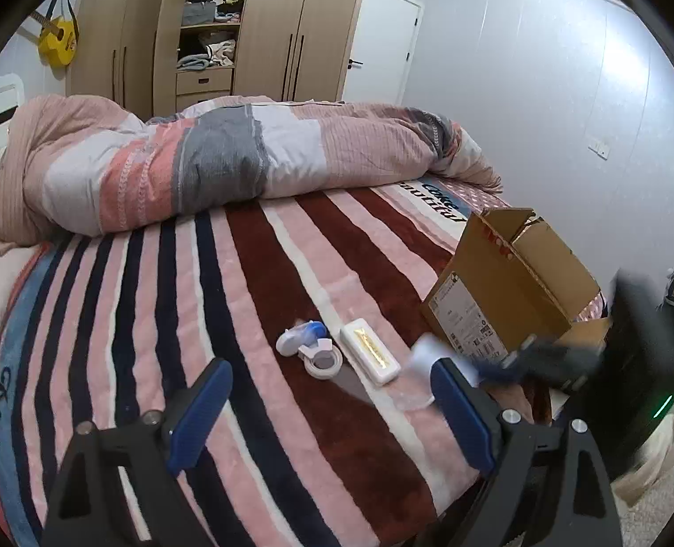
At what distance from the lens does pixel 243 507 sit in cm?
16.4

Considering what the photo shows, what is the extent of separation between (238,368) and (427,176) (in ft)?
2.80

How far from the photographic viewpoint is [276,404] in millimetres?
250

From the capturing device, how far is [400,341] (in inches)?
13.02

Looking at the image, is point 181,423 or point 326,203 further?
point 326,203

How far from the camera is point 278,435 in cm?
22.6

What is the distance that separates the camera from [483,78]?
64.34 inches

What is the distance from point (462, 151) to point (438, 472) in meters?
0.90

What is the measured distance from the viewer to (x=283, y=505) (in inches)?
6.87

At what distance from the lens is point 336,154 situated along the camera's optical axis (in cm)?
58.4

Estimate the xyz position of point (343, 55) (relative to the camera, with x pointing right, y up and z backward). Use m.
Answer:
(0.062, 1.745, -1.640)

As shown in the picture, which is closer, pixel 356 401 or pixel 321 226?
pixel 356 401

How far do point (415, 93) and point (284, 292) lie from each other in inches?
118.68

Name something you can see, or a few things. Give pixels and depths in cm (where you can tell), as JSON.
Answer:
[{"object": "blanket", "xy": [155, 317], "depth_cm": 29.4}, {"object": "wardrobe", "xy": [208, 43]}, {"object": "white-and-blue case", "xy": [300, 335], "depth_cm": 29.2}, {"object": "rolled duvet", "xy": [221, 163], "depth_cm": 44.4}, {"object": "open cardboard box", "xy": [510, 291], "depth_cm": 22.2}, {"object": "white box", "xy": [368, 351], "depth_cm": 30.0}]

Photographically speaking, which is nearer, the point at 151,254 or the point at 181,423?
the point at 181,423

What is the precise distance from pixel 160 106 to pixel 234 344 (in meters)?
1.68

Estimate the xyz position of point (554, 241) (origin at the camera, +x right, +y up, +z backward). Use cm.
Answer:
(32.1, 5.2, -30.4)

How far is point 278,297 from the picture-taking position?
1.149ft
